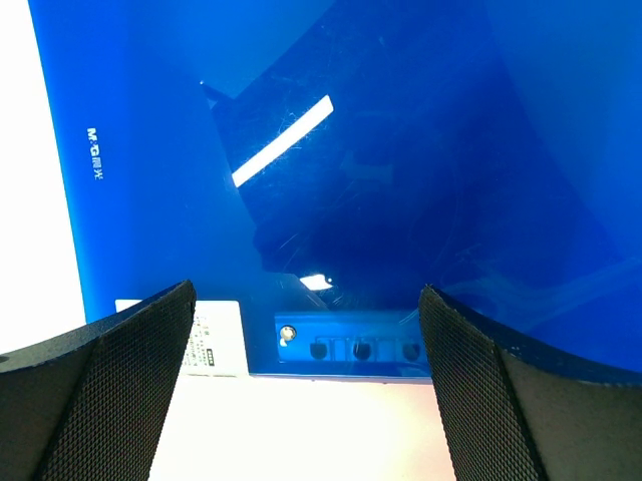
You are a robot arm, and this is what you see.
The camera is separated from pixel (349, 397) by 8.6 inches.
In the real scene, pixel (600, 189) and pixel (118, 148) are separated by 8.7 inches, point to point.
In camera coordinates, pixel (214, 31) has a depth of 6.8 inches.
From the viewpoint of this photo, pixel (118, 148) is 7.6 inches away.
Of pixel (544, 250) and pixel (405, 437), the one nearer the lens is pixel (544, 250).
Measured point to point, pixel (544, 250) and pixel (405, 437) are 5.0 inches apart.
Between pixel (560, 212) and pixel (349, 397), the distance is 5.5 inches.
